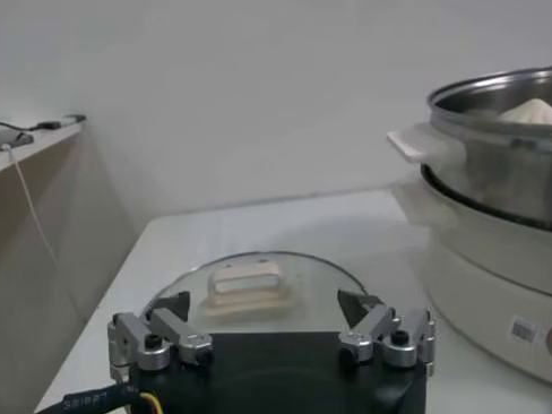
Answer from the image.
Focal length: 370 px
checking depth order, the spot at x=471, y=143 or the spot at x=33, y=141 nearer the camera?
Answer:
spot at x=471, y=143
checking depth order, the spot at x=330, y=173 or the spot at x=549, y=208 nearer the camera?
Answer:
spot at x=549, y=208
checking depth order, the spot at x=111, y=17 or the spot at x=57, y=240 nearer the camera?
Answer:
spot at x=111, y=17
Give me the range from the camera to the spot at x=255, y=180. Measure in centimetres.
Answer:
72.8
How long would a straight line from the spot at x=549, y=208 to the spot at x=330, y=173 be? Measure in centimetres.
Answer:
47.4
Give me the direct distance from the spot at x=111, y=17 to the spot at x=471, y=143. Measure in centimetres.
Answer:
59.4
